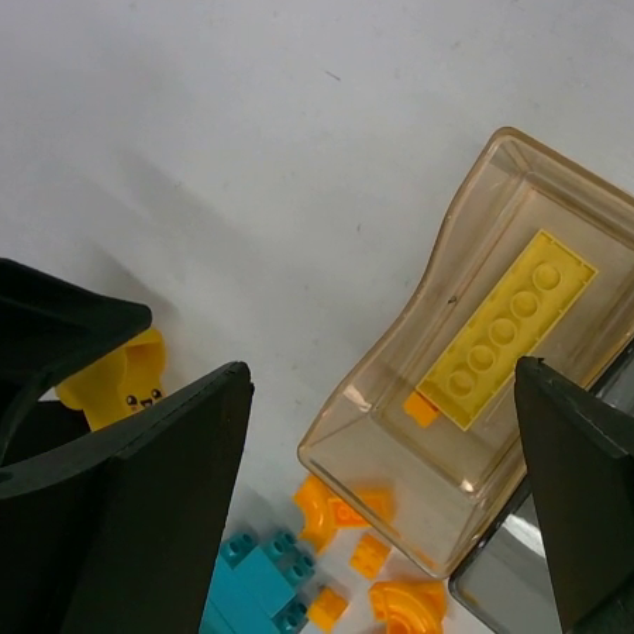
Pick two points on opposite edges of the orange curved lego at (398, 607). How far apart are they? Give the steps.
Physical size ≈ 3.7 cm
Edge pixels: (372, 607), (445, 607)
Apparent size = 445 − 372 = 73 px
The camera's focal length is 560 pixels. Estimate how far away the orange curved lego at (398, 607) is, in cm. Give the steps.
Depth = focal length × physical size ÷ apparent size = 560 × 3.7 ÷ 73 = 28.4 cm
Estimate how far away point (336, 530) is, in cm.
30.1
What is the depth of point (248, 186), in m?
0.32
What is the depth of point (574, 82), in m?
0.25
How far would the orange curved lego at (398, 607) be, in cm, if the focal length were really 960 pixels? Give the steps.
Depth = focal length × physical size ÷ apparent size = 960 × 3.7 ÷ 73 = 48.7 cm
